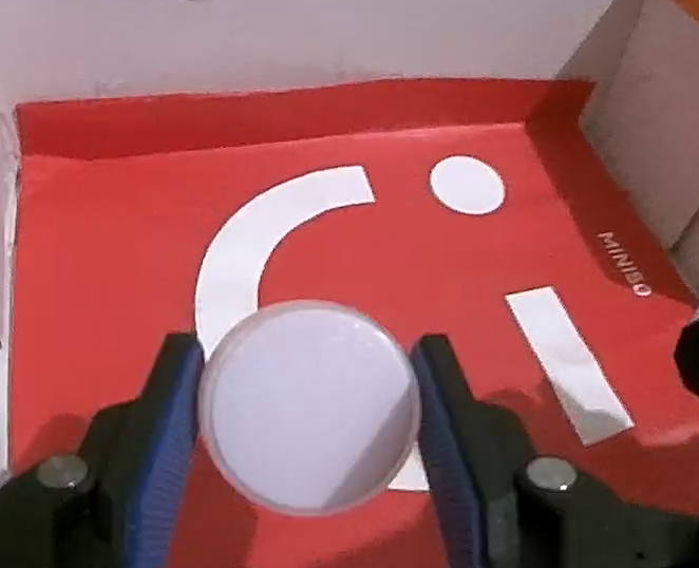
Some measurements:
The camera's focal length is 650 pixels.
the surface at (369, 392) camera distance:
0.107m
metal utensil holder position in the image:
not in the image
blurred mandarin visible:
no
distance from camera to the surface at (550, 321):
0.227m
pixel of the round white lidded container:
(310, 408)
